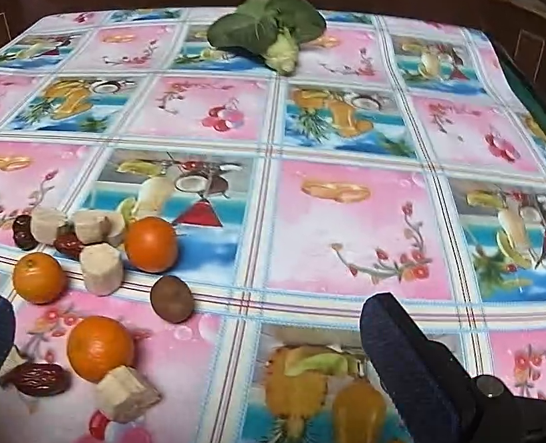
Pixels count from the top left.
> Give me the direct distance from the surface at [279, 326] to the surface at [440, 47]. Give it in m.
~0.483m.
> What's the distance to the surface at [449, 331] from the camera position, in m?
~0.231m.
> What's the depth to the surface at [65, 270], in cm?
~24.3cm.
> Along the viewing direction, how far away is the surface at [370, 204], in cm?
~30.7cm.
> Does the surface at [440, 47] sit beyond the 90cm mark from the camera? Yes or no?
No.
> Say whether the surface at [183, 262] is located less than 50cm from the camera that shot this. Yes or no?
Yes.
